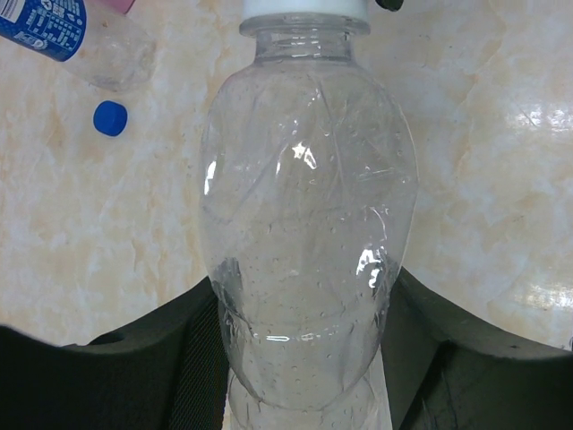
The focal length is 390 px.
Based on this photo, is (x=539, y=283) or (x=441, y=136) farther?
(x=441, y=136)

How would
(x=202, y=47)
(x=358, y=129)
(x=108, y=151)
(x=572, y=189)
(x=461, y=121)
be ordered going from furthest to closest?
(x=108, y=151) > (x=202, y=47) > (x=461, y=121) > (x=572, y=189) > (x=358, y=129)

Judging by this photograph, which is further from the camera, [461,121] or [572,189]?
[461,121]

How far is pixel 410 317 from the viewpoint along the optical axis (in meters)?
0.099

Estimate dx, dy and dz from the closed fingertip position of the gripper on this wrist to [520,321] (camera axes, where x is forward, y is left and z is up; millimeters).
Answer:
(45, -113, -36)

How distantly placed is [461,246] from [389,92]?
10.5cm

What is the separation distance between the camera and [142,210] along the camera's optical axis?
1.087ft

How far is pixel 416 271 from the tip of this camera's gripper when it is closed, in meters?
0.100

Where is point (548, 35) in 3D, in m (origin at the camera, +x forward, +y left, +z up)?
(0.202, -0.144, 0.098)

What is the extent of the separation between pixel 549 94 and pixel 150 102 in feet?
0.976

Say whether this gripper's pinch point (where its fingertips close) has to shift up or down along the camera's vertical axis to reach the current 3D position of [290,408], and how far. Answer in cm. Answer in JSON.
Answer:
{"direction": "down", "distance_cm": 3.4}

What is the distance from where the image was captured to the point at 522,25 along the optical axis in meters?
0.208

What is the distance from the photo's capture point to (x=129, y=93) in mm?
356

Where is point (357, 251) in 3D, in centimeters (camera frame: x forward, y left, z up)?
(9.5, -1.8, -0.9)

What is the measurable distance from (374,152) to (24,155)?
447mm

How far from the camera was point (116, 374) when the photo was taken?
4.9 cm

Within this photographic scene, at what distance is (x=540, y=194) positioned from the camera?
196 millimetres

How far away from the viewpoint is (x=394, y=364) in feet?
0.383

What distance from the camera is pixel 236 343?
0.102m

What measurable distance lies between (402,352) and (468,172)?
5.60 inches

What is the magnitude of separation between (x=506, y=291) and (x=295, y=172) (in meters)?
0.167

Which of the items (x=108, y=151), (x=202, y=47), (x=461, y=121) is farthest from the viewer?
(x=108, y=151)

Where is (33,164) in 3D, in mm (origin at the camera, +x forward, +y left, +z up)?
(413, 261, 52)

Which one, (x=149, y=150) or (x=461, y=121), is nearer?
(x=461, y=121)

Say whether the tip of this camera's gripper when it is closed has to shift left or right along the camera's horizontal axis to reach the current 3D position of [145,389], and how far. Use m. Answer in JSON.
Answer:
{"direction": "left", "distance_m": 0.030}

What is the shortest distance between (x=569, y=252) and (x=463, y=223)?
0.053m

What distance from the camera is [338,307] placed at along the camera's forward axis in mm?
97
